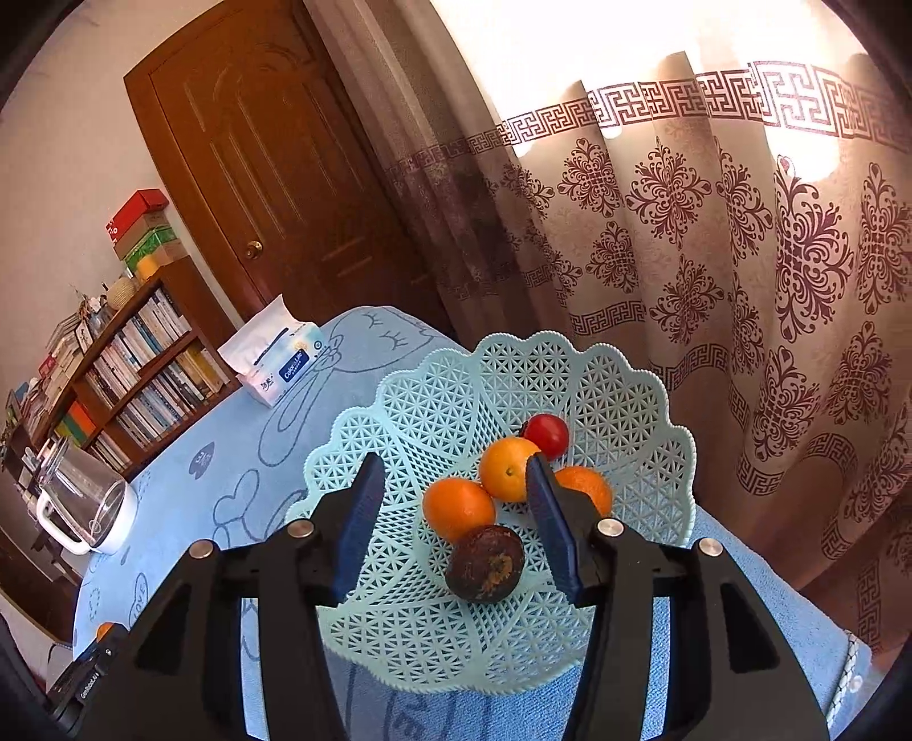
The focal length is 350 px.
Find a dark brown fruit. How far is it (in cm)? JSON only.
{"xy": [489, 557], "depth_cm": 14.8}
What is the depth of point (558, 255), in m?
0.601
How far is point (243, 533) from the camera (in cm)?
26.1
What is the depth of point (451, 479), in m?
0.184
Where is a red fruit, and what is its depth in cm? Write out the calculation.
Pixel: (546, 431)
Edges: (530, 418), (567, 448)
Apparent span = sqrt((567 - 530)^2 + (448 - 418)^2) = 48 px
True span ≈ 2.9 cm
Distance = focal length * true span / apparent span = 350 * 2.9 / 48 = 21.1 cm
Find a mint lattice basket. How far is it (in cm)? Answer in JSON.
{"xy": [432, 420], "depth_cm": 25.5}
